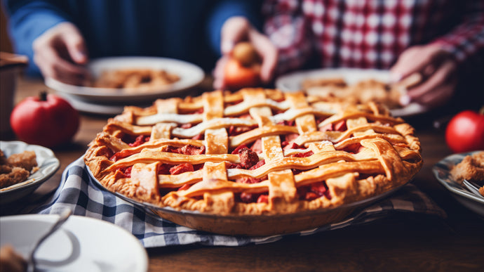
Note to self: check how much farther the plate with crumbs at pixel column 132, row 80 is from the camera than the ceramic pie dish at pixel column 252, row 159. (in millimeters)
298 mm
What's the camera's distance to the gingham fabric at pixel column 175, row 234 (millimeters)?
347 mm
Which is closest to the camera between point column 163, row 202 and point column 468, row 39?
point column 163, row 202
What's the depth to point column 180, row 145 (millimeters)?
398 mm
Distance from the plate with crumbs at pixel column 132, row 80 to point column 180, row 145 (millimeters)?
305 mm
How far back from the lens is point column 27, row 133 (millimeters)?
493 mm
